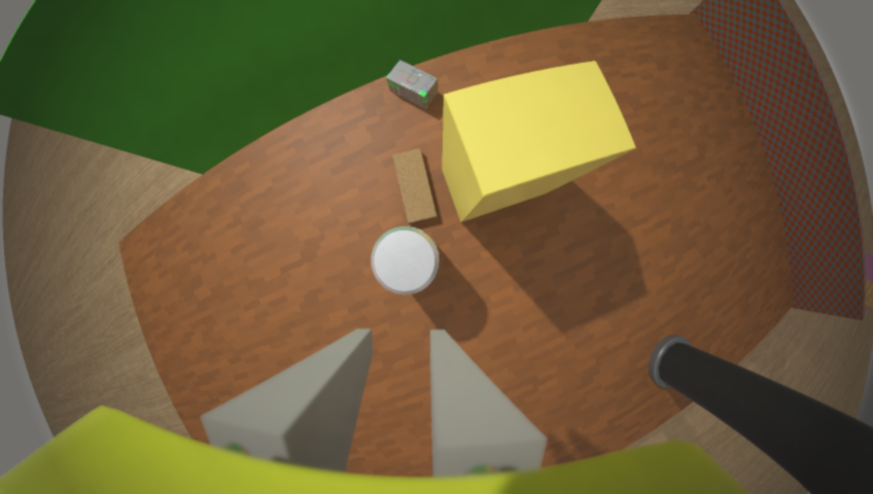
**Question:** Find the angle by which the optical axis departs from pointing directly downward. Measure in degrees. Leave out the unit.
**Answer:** 1

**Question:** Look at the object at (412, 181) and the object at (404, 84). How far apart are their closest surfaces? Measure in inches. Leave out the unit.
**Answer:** 2.5

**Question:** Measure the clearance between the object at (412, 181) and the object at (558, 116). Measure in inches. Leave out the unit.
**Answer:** 0.9

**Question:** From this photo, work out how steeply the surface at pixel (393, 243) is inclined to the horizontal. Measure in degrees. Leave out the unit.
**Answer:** 0

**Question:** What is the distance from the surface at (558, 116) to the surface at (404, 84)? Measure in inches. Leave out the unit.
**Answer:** 10.1

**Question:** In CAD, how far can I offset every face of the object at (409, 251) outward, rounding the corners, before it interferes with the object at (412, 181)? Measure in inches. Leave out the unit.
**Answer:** 0.4

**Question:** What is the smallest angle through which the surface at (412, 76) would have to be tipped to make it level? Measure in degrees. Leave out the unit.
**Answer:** 0

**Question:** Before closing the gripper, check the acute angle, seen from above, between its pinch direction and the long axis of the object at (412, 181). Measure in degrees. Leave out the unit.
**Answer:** 76

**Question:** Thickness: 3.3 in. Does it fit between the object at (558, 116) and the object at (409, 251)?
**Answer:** No.

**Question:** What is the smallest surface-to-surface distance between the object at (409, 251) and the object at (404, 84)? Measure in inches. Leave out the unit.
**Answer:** 6.8

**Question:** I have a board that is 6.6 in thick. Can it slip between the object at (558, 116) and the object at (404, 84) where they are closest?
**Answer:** No.

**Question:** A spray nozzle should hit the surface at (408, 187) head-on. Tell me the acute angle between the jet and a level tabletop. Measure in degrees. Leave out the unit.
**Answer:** 90

